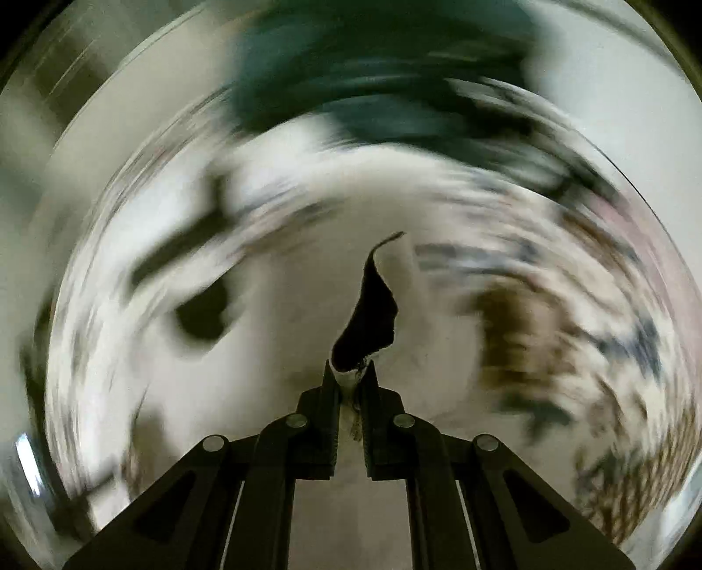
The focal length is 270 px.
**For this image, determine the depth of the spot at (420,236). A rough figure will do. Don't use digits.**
one hundred seventy-one millimetres

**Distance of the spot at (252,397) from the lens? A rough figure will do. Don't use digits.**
one hundred seventy-five millimetres

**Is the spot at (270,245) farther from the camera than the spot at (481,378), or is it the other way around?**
the spot at (270,245)

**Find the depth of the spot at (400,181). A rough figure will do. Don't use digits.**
one hundred eighty-one millimetres

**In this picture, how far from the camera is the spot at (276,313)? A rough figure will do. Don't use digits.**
one hundred seventy-seven millimetres

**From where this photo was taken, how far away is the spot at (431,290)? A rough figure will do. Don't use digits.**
one hundred sixty-two millimetres

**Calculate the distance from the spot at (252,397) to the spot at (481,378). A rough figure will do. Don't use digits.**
one hundred fifty-six millimetres

